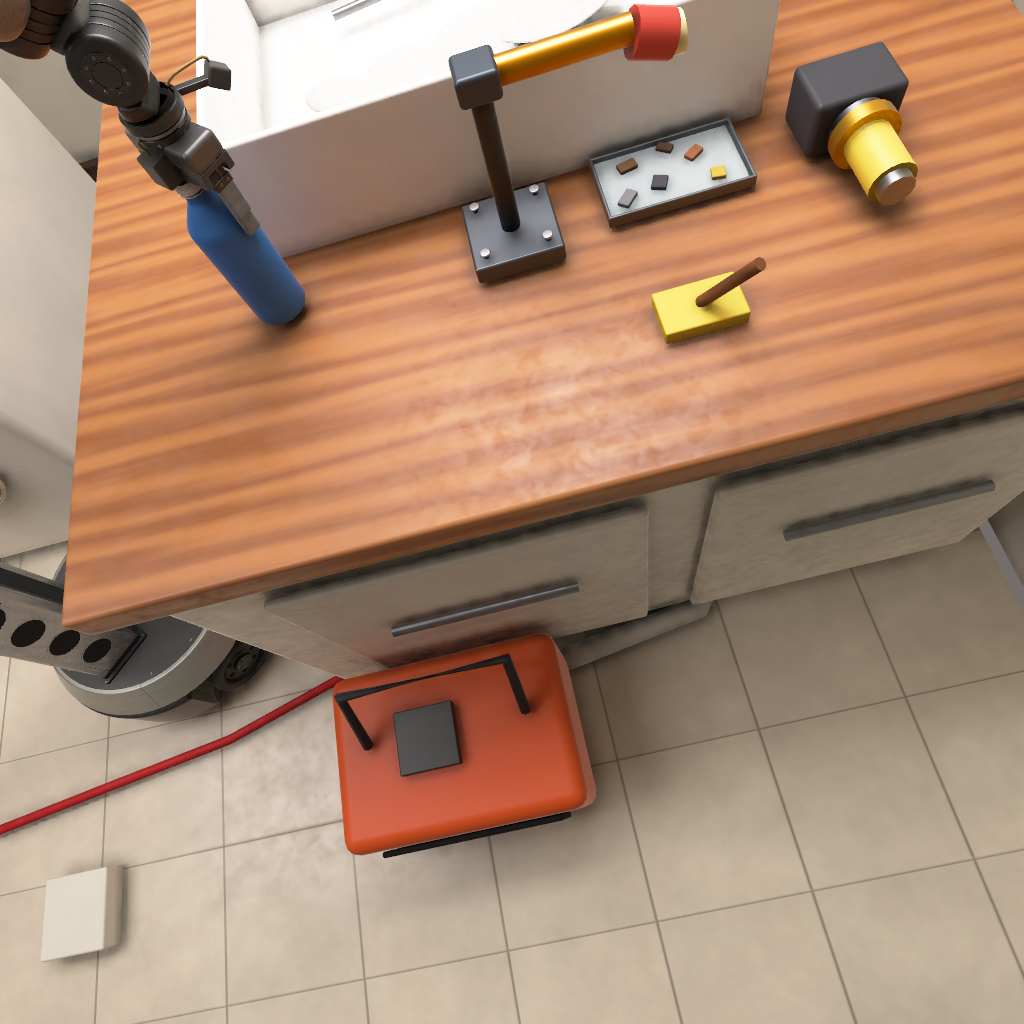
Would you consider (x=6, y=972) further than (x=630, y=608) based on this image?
Yes

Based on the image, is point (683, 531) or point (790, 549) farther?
point (790, 549)

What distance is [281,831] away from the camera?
5.251 feet

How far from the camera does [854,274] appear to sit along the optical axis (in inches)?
34.35

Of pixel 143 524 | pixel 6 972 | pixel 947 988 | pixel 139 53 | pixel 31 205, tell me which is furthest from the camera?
pixel 31 205

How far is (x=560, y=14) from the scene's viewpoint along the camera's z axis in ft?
3.48

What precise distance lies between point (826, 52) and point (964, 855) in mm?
1479

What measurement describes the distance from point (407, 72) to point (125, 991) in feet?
6.50

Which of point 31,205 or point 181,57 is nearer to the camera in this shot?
point 181,57

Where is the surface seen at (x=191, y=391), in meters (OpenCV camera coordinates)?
(-0.476, -0.179, 1.002)

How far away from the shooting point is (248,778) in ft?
5.45

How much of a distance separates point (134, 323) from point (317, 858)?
121.5 cm

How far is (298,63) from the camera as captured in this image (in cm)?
122.8

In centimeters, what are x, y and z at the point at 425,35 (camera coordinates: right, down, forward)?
(-15.3, -84.1, 119.2)

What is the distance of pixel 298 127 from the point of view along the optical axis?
88.1 centimetres

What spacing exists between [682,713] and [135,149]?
1590mm

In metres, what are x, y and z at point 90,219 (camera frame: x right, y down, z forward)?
(-1.235, -0.857, 1.978)

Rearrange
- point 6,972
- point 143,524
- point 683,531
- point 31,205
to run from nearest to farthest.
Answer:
1. point 143,524
2. point 683,531
3. point 6,972
4. point 31,205

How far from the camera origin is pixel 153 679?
1528mm

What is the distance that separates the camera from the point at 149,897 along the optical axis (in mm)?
1599

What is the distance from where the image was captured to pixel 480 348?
0.94m

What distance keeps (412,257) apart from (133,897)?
1.61 meters

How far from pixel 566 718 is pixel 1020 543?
3.527 ft
